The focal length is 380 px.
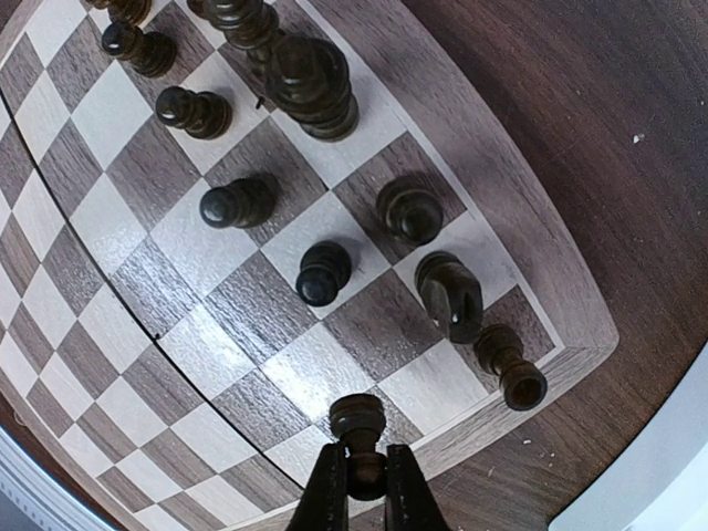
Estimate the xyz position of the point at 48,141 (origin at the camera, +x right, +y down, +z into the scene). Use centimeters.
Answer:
(-12.7, -5.0, 11.1)

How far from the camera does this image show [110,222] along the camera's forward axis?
118 mm

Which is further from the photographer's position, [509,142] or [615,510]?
[615,510]

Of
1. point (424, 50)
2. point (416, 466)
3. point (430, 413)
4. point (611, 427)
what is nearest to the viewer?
point (416, 466)

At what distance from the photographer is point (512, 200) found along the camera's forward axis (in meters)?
0.111

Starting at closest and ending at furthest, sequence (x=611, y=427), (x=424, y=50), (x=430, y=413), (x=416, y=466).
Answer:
(x=416, y=466)
(x=424, y=50)
(x=430, y=413)
(x=611, y=427)

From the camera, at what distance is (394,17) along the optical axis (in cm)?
10.0

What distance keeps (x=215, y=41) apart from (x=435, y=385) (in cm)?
14.0

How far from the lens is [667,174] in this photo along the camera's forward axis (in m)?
0.128

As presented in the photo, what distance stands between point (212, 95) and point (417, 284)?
85 mm

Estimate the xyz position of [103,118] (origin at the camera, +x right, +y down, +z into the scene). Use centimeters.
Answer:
(-9.4, -5.3, 10.9)

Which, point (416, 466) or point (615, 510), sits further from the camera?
point (615, 510)

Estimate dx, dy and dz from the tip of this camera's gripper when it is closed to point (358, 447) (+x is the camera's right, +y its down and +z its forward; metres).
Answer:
(-0.002, -0.008, -0.005)

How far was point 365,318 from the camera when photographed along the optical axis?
0.122 metres

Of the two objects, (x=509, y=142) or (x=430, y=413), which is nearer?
(x=509, y=142)

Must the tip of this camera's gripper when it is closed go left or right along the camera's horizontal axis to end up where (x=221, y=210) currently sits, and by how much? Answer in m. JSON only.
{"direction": "left", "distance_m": 0.036}

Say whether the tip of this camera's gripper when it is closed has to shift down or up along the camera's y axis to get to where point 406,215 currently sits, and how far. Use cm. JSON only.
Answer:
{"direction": "up", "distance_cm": 6.4}

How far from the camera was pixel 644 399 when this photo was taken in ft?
0.505

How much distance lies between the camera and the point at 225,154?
0.111m

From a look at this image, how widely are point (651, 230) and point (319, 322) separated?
149 millimetres

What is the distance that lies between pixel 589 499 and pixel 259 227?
0.745 feet

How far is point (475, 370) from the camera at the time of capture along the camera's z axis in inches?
4.91

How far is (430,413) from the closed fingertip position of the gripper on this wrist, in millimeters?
45

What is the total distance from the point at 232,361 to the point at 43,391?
126mm

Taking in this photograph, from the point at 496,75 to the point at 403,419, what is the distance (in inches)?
5.28

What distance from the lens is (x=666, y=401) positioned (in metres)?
0.152

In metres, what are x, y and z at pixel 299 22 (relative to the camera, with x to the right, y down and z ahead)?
(-0.019, -0.076, 0.101)
